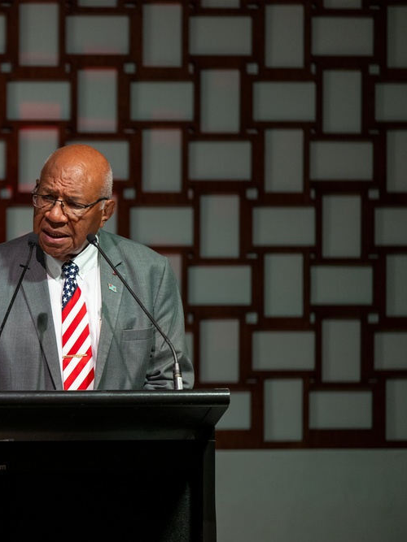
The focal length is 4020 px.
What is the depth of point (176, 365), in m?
9.211
